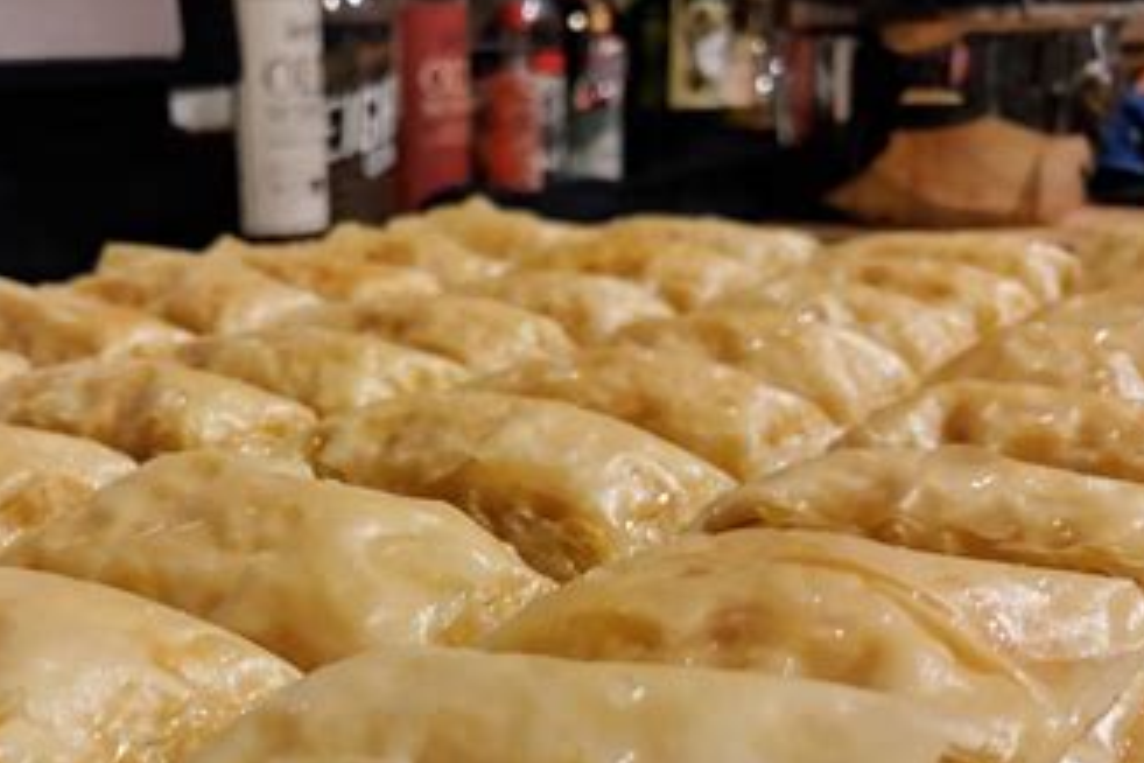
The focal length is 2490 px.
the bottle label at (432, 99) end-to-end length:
0.1 meters
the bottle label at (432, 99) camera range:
1.2 meters
